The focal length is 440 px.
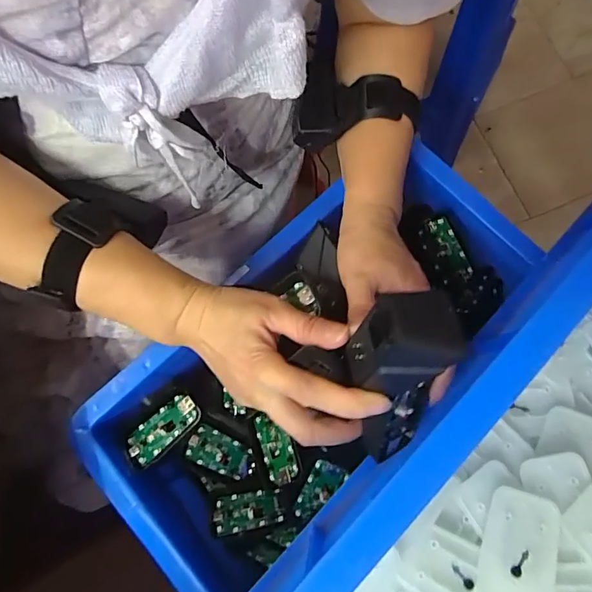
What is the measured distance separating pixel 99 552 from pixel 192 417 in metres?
0.35

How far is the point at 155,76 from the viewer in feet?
0.77

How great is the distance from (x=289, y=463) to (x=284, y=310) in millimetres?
168

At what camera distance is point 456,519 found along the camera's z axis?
29.1 centimetres

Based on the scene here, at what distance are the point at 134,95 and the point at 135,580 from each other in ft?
2.04

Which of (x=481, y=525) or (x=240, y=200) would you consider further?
(x=240, y=200)

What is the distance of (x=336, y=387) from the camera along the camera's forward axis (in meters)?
0.24

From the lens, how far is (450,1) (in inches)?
12.02

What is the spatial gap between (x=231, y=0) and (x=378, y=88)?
16.4 centimetres

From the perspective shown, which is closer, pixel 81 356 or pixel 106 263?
pixel 106 263

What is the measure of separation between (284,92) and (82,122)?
135 mm

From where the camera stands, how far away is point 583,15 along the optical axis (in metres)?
1.04

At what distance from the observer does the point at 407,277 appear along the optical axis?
298 millimetres

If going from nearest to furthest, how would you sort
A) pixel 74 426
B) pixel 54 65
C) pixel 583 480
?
pixel 54 65, pixel 583 480, pixel 74 426

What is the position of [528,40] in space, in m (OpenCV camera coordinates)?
(0.588, -0.646, 1.055)

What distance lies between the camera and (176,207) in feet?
1.20

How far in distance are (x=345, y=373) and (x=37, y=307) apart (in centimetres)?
35.3

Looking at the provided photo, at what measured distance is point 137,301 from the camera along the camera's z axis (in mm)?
288

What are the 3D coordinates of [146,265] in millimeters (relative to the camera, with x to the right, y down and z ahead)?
(-96, -20, 290)

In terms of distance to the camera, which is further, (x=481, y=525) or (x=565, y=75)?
(x=565, y=75)

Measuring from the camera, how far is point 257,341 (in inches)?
10.92

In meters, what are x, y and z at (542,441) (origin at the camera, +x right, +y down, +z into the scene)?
(0.175, 0.103, 0.304)

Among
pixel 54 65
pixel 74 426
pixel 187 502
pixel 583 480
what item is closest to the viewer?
pixel 54 65
